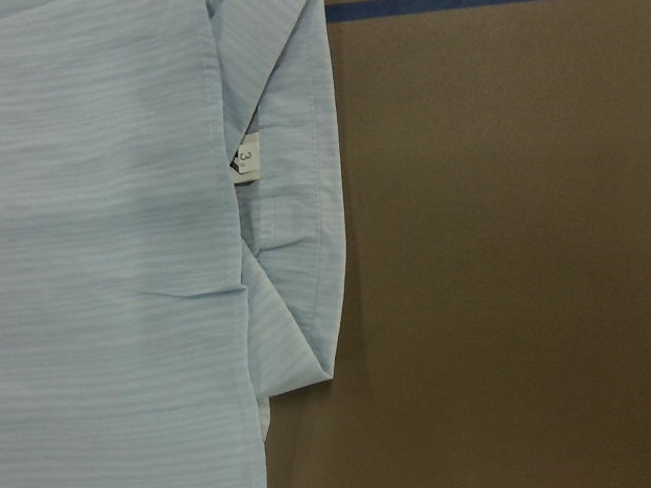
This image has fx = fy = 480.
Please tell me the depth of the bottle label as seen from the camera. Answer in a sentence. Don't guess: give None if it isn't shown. None
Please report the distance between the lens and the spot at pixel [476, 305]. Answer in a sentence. From where the picture was taken, the spot at pixel [476, 305] is about 22.7 cm away.
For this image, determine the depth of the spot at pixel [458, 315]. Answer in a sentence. The camera sees the spot at pixel [458, 315] at a depth of 22.7 cm.
